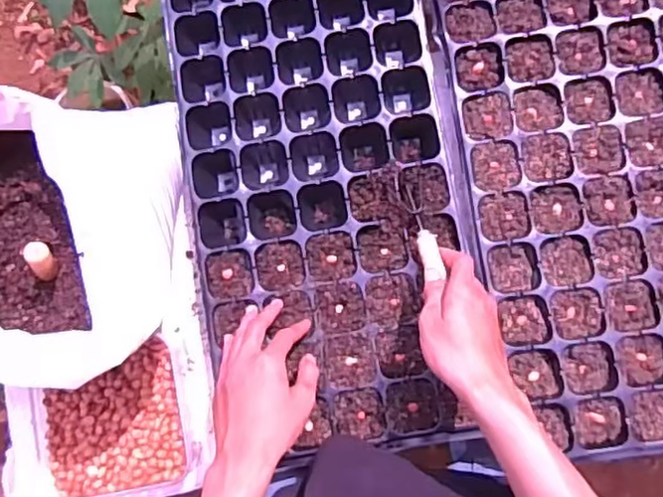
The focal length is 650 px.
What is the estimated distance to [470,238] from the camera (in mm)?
654

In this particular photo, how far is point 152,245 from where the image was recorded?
558 mm

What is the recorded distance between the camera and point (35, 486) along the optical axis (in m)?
0.676

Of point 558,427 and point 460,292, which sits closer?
point 460,292

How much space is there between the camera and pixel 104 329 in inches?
21.21

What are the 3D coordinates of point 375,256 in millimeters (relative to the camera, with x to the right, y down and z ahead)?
(44, 8, 655)

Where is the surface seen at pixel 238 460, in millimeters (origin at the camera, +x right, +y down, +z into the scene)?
(-73, 166, 521)

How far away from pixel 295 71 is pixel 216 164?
0.445ft

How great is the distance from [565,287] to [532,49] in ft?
0.804

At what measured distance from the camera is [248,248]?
660 mm

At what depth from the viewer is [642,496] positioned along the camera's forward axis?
1515 mm

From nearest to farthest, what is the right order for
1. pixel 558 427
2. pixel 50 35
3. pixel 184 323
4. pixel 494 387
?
pixel 494 387 → pixel 558 427 → pixel 184 323 → pixel 50 35

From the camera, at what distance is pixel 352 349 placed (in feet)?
2.121

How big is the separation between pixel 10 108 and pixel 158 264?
17.4 cm

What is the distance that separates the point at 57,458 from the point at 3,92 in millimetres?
363

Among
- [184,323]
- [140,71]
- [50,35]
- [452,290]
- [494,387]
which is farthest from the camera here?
[50,35]

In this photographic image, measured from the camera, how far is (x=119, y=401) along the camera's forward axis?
67.4cm

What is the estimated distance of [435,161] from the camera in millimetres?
663

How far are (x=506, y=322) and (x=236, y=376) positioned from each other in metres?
0.272

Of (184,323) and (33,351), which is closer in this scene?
(33,351)

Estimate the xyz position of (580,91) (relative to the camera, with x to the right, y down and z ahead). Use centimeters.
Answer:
(25.6, -16.1, 66.4)

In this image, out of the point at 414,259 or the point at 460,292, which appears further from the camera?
the point at 414,259

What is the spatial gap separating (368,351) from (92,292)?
0.861ft
